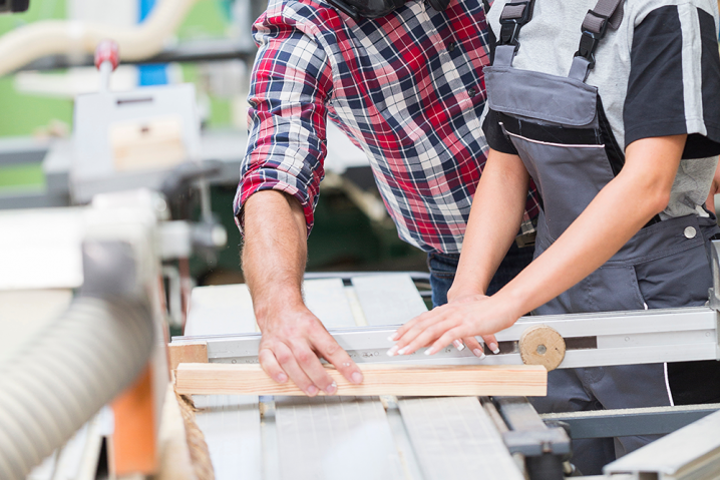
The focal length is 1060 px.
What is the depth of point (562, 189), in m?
1.446
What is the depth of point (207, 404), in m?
1.290
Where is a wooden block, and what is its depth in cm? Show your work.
Pixel: (374, 382)
Endpoints: (175, 379), (546, 382)
Size in the image = √((546 − 175)² + (382 − 379)²) = 371 px
Real size ≈ 44.5 cm
Distance from the camera = focal length × real size / size in the image = 1060 × 44.5 / 371 = 127.1 cm
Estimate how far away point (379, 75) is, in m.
1.693
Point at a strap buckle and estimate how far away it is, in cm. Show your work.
Pixel: (592, 36)
Endpoints: (588, 68), (598, 13)
Size in the image = √((598 − 588)² + (68 − 13)²) = 56 px
Real size ≈ 7.1 cm
Distance from the camera = focal length × real size / size in the image = 1060 × 7.1 / 56 = 134.4 cm
